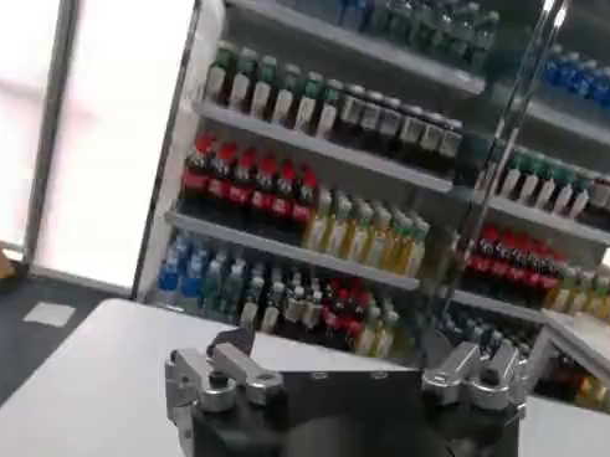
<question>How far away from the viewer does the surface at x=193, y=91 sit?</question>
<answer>Approximately 1.23m</answer>
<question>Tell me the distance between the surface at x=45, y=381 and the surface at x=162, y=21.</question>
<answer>Approximately 1.69m</answer>
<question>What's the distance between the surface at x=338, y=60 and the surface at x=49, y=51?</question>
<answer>Approximately 1.22m</answer>
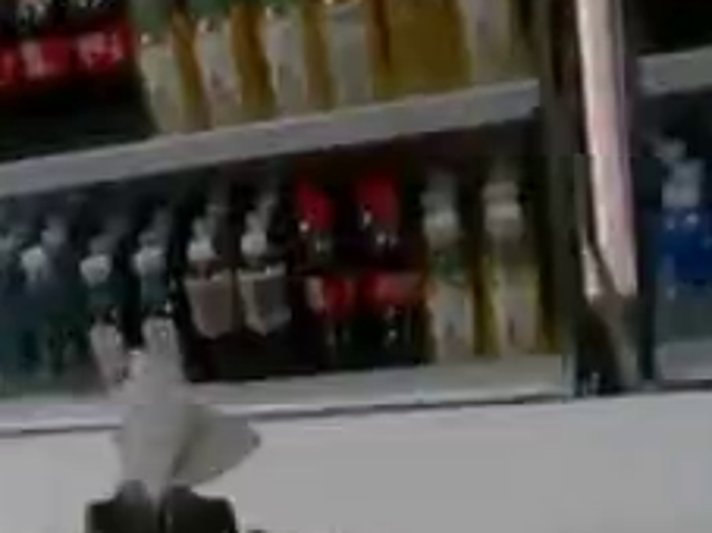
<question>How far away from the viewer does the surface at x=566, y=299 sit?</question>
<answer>Approximately 1.22m</answer>
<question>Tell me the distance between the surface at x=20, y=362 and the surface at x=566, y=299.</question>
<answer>Approximately 0.69m</answer>
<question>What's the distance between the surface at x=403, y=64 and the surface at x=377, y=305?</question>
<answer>Approximately 0.28m</answer>
